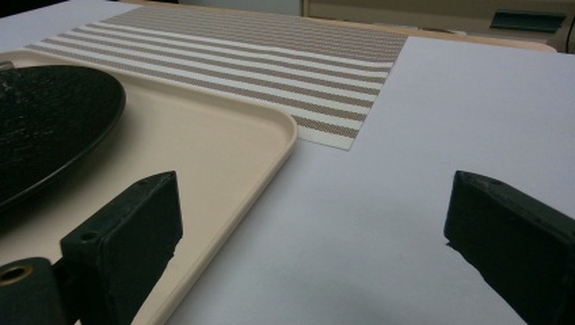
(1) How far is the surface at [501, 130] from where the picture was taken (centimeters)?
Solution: 21.8 cm, roughly.
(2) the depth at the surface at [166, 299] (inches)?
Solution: Somewhere near 4.8 in.
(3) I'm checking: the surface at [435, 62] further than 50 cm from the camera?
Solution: no
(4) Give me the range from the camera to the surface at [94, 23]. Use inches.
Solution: The surface at [94, 23] sits about 17.8 in away.
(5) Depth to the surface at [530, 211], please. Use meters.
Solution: The camera is 0.070 m from the surface at [530, 211].
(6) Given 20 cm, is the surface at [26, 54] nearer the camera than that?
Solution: no
